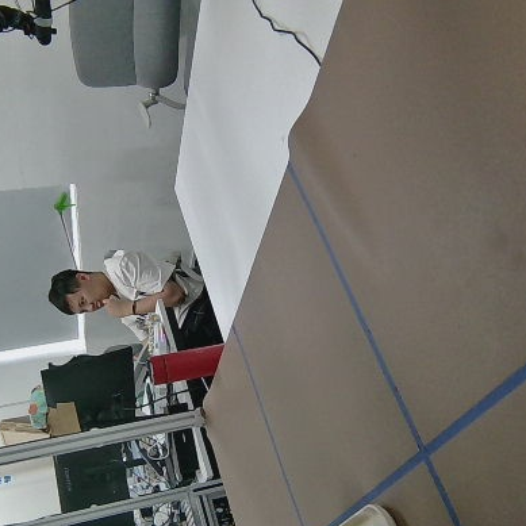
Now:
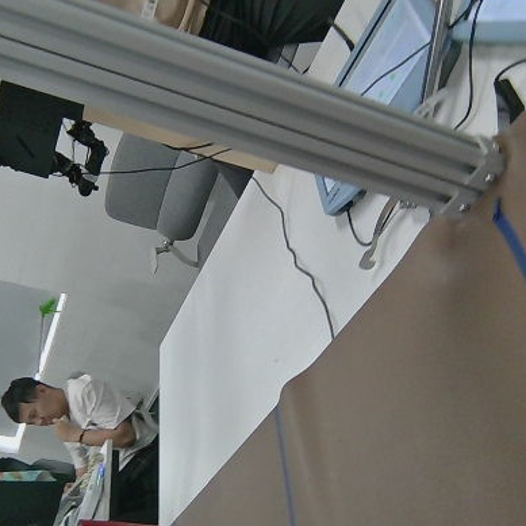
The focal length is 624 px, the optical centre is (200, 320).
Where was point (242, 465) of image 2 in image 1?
[275, 237]
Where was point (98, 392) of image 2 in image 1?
[135, 262]
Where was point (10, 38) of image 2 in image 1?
out of view
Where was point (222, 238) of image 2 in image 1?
[197, 45]
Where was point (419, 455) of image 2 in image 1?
[433, 118]
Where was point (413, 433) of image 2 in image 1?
[422, 102]
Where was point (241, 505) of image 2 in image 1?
[284, 273]
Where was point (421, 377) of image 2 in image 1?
[416, 40]
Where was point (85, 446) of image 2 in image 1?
[141, 317]
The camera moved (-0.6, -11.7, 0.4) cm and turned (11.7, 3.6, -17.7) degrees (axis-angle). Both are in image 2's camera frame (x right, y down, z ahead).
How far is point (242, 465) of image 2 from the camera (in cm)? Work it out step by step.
Match in image 1: (275, 237)
Lens distortion: small
With the camera's turn undone = (275, 237) rotated by (-11.7, -3.6, 17.7) degrees = (238, 384)
Parallax in y = 384 − 465 = -81 px
Pixels from centre = 384 − 320 = 64 px
Depth = (focal length × move down − pixels from centre × move ahead) / parallax = (624 × (-11.7) − 64 × 0.4) / (-81) = (-7300.8 − 25.6) / (-81) = -7326.4 / (-81) = 90.4 cm
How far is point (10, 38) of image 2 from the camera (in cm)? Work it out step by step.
Match in image 1: out of view, so can't triangulate
Depth by eye ≈ 41.5 cm
